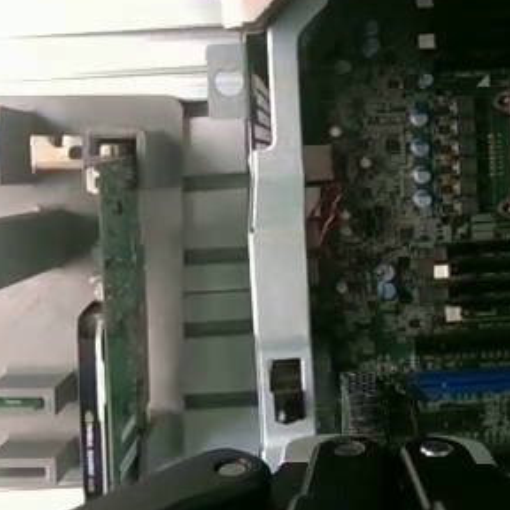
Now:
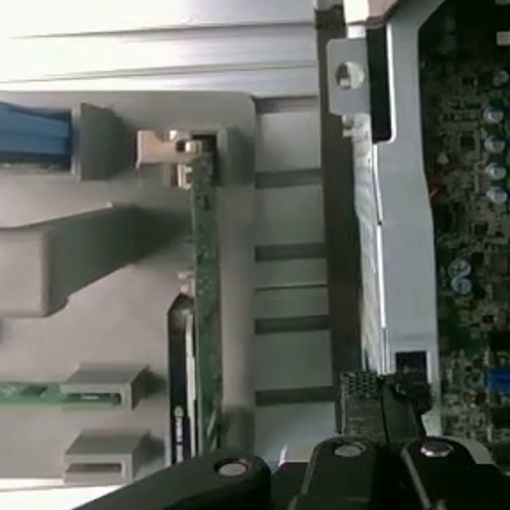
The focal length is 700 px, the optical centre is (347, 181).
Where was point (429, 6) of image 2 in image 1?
[309, 10]
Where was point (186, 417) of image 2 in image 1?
[97, 421]
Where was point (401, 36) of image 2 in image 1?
[280, 41]
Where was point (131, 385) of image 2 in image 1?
[55, 389]
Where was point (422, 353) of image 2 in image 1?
[296, 360]
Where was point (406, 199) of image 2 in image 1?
[281, 205]
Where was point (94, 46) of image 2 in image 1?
[22, 50]
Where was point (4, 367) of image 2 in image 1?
out of view
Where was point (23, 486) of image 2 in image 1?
out of view
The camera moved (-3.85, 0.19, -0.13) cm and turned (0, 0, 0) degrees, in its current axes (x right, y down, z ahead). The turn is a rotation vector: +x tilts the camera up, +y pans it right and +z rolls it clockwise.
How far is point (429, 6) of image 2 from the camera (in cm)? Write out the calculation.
Same point in image 1: (309, 10)
Lens distortion: small
Corrected for the turn = (309, 10) rotated by (0, 0, 0) degrees = (309, 10)
Disparity in x = 309 - 429 = -120 px
Pixels from centre = 309 - 347 = -38 px
Depth = (focal length * move right - pixels from centre * move ahead) / disparity = (700 * (-3.85) - (-38) * (-0.13)) / (-120) = (-2695 - 4.94) / (-120) = -2699.94 / (-120) = 22.5 cm
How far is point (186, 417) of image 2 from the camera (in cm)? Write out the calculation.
Same point in image 1: (97, 421)
Lens distortion: small
Corrected for the turn = (97, 421) rotated by (0, 0, 0) degrees = (97, 421)
Disparity in x = 97 - 186 = -89 px
Pixels from centre = 97 - 347 = -250 px
Depth = (focal length * move right - pixels from centre * move ahead) / disparity = (700 * (-3.85) - (-250) * (-0.13)) / (-89) = (-2695 - 32.5) / (-89) = -2727.5 / (-89) = 30.6 cm
